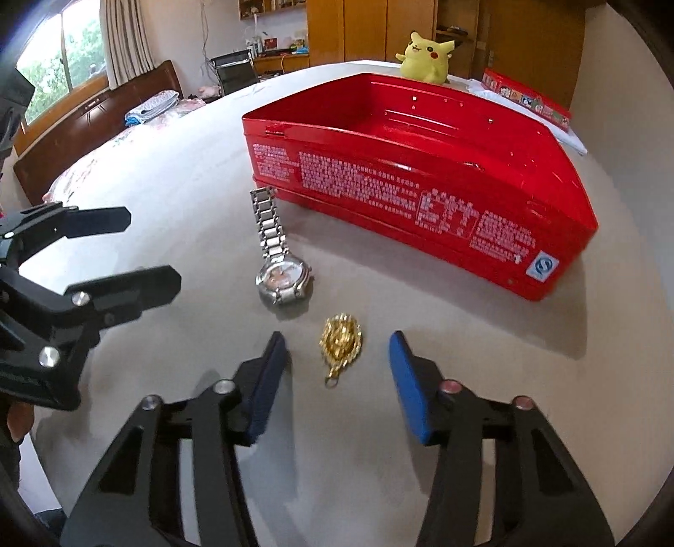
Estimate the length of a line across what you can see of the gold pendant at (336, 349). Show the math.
Real span ≈ 2.0 cm
Opposite edges: (320, 352), (362, 346)
Apparent span = √((362 − 320)² + (352 − 346)²) = 42 px
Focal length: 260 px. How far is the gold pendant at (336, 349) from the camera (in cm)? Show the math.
Depth = focal length × real span / apparent span = 260 × 2.0 / 42 = 12.4 cm
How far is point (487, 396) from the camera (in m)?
0.105
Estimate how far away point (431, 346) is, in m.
0.123
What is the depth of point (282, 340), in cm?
11.8
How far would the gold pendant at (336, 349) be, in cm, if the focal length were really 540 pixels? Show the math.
Depth = focal length × real span / apparent span = 540 × 2.0 / 42 = 25.7 cm
